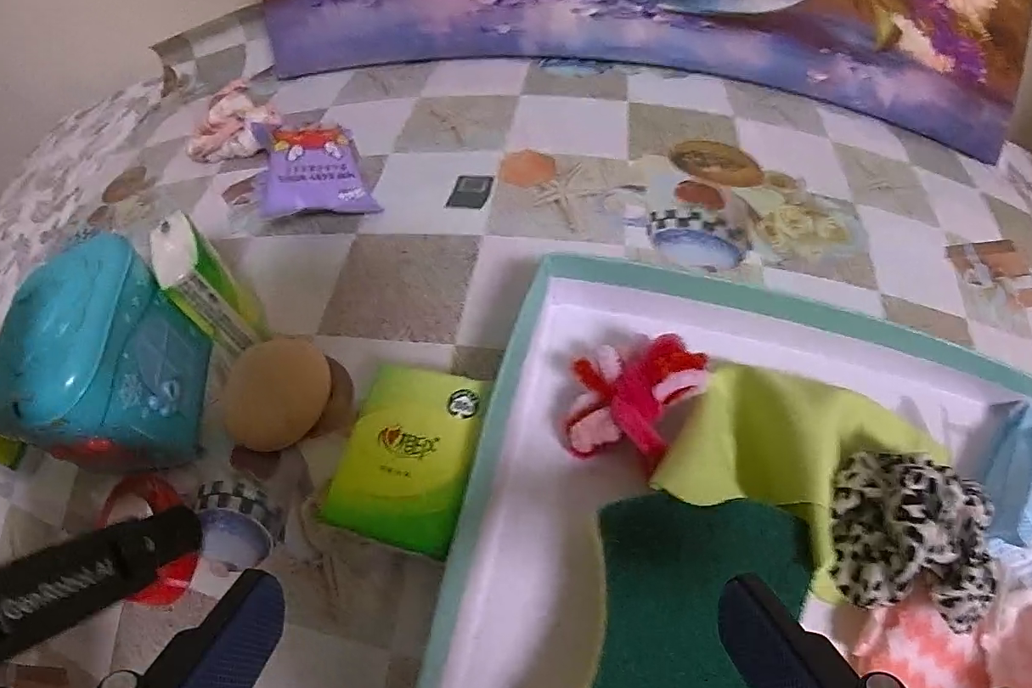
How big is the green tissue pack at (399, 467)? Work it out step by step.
True size ≈ 6.3 cm
Endpoints: (380, 541), (425, 368)
Apparent size = √((425 - 380)² + (541 - 368)²) = 179 px
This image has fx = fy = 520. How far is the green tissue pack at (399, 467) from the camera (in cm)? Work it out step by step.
Distance from the camera = focal length · true size / apparent size = 520 · 6.3 / 179 = 18.3 cm
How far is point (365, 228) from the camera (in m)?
0.248
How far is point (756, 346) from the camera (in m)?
0.194
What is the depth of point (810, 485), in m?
0.137
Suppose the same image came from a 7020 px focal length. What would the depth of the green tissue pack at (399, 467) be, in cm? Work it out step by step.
Distance from the camera = focal length · true size / apparent size = 7020 · 6.3 / 179 = 247.1 cm
